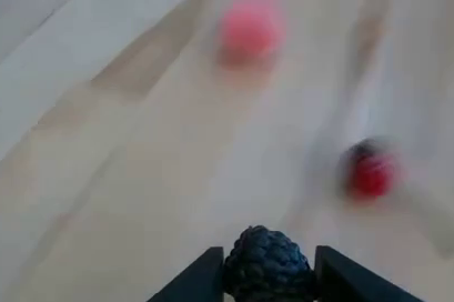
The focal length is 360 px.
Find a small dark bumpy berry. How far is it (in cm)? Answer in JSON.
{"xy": [269, 275], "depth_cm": 9.6}
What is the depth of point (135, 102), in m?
0.169
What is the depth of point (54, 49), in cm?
18.8
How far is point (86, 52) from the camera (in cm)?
18.7
